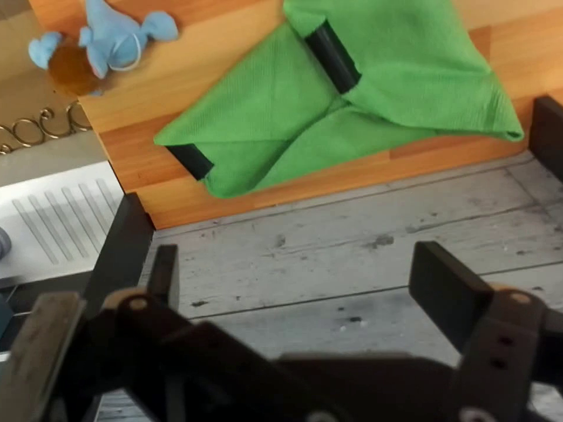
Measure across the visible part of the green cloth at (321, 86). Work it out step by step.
Physical span ≈ 21.5 cm
Endpoints: (184, 113), (480, 55)
Span in the image = sqrt((480 - 184)^2 + (113 - 55)^2) = 302 px
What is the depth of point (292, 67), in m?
0.324
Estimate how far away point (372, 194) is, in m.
0.384
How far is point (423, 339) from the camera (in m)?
0.257
